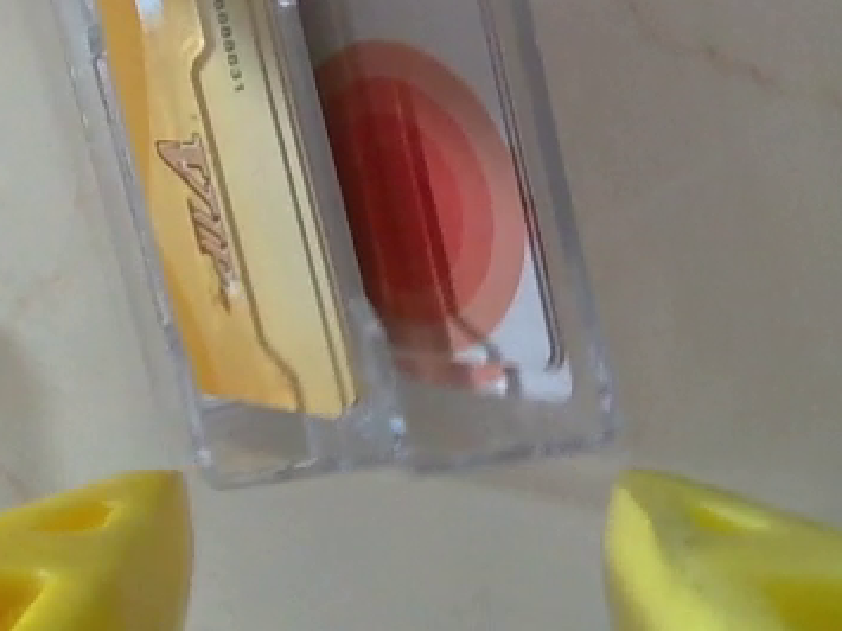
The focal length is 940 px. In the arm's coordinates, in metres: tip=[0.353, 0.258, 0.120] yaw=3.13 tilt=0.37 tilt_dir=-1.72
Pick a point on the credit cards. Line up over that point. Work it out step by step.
Credit cards: pixel (226, 186)
Going straight down, the gripper lands at: (380, 367)
Offset right in the image ≈ -0.025 m
Offset up in the image ≈ 0.027 m
Image right, in the arm's axes = (cos(yaw), sin(yaw)) = (cos(3.13), sin(3.13)) = (-1.000, 0.012)
Image up, in the arm's axes = (-sin(yaw), cos(yaw)) = (-0.012, -1.000)
Move = offset right × image right + offset up × image up = -0.025 × (-1.000, 0.012) + 0.027 × (-0.012, -1.000) = (0.025, -0.027) m
Target = tip + move = (0.353, 0.258) + (0.025, -0.027) = (0.378, 0.231) m
Length of the move = √(0.025² + (-0.027)²) = 0.037 m
Lined up already (within 0.02 m)? 0.037 ≥ 0.02, so no
